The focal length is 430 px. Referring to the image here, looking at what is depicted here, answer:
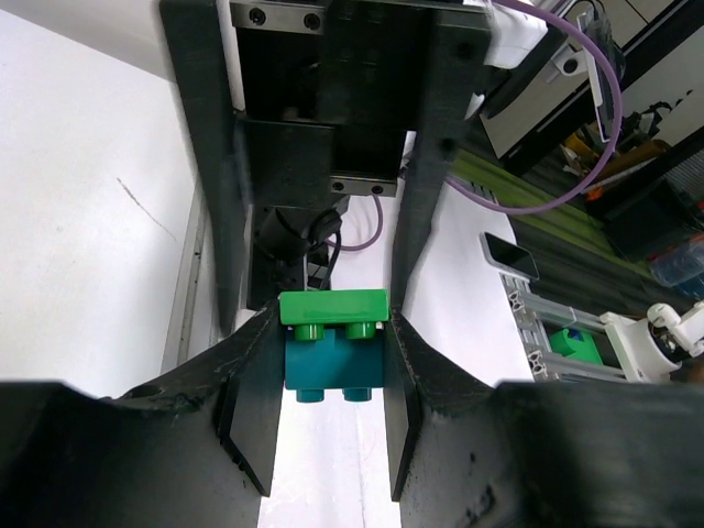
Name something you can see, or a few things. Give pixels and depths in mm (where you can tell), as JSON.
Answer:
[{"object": "green lego", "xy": [332, 308], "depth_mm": 126}, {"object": "teal-blue lego", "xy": [332, 370]}]

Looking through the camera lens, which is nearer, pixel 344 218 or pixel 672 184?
pixel 344 218

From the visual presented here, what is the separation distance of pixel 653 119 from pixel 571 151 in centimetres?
71.5

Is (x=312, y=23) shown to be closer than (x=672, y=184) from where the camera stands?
Yes

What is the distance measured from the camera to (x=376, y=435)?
1.24 inches

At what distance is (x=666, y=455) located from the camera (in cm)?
3.5

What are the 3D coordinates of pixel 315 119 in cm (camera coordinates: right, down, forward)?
(-1.5, -6.1, 17.7)

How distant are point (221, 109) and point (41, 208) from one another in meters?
0.377

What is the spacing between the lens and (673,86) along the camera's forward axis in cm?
374.0

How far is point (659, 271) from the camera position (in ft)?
13.453

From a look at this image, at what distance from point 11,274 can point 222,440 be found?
1.455 feet

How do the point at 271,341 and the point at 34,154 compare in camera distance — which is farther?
the point at 34,154

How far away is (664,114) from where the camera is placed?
3.859m

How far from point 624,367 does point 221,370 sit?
97.0 cm

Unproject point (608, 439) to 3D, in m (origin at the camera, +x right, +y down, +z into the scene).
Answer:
(0.020, 0.013, 0.033)

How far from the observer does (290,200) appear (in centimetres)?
20.5

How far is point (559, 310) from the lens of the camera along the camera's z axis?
2.764ft

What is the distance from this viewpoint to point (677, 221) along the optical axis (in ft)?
11.849
